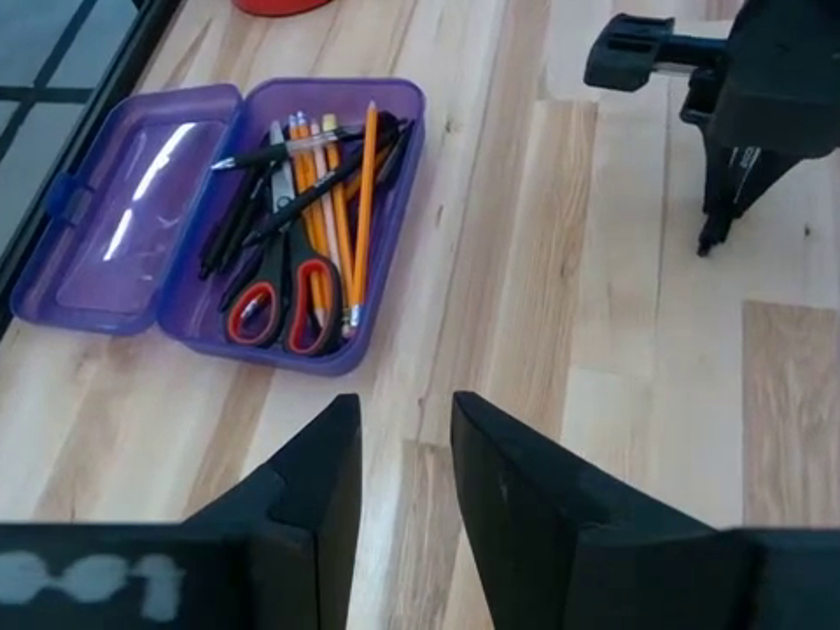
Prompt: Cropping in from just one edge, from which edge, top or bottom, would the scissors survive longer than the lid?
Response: top

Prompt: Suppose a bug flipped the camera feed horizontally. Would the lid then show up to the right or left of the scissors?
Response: right

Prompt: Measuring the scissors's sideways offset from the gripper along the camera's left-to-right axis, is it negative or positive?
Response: negative

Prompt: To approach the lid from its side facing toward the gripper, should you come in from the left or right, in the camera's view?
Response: right

